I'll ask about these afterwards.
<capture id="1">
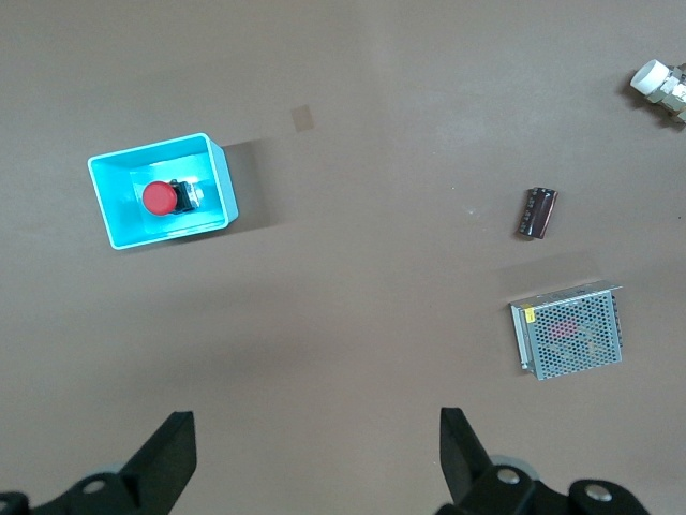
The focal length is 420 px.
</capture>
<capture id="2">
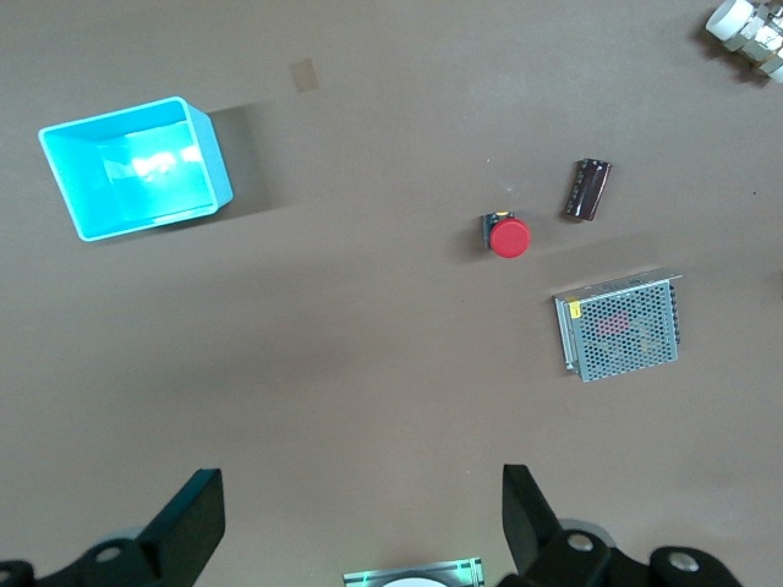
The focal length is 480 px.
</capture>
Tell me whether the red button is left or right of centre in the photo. right
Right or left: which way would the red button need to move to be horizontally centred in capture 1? right
